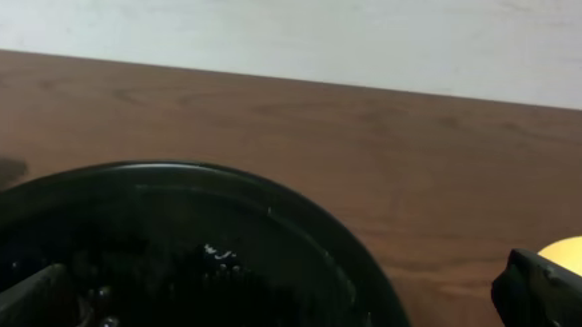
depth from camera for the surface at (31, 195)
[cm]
35.2
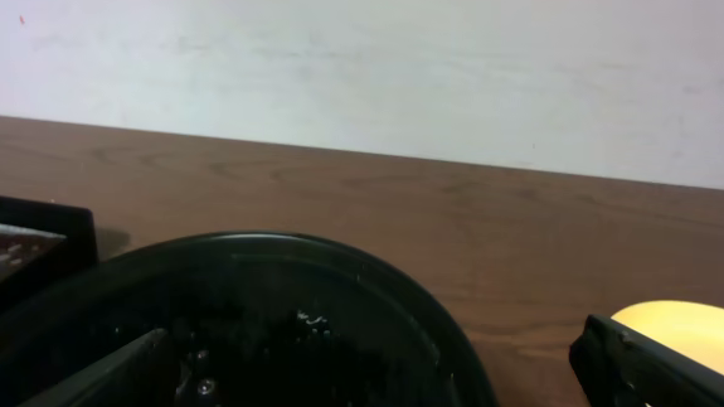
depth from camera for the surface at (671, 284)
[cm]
38.0
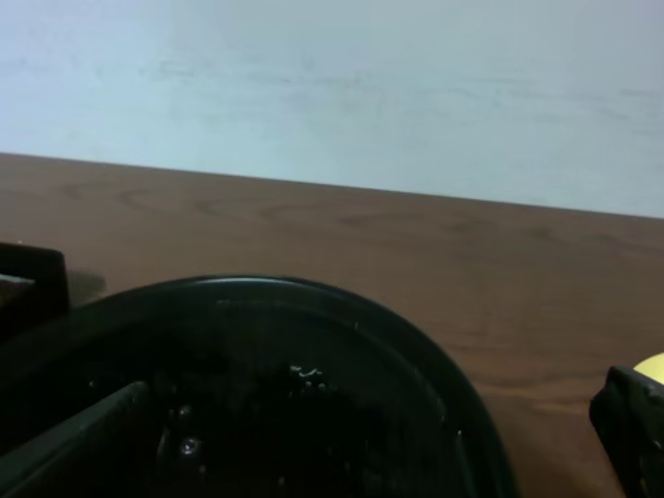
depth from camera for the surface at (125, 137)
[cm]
69.0
